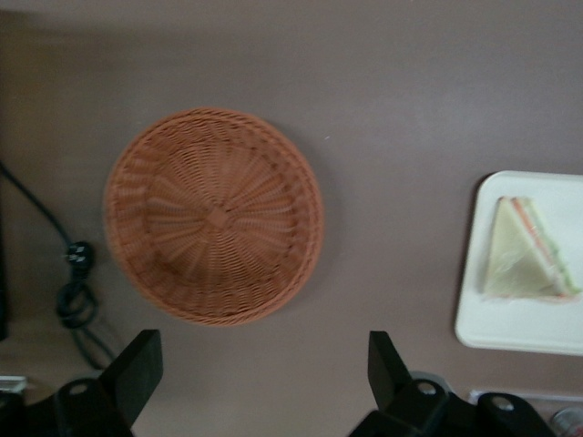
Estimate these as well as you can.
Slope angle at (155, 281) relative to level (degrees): 56
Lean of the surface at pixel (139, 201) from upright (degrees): 35
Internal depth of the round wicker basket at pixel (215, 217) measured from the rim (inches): 1.8
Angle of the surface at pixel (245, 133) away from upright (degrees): 28
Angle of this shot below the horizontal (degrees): 80
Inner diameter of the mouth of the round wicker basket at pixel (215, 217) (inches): 10.8
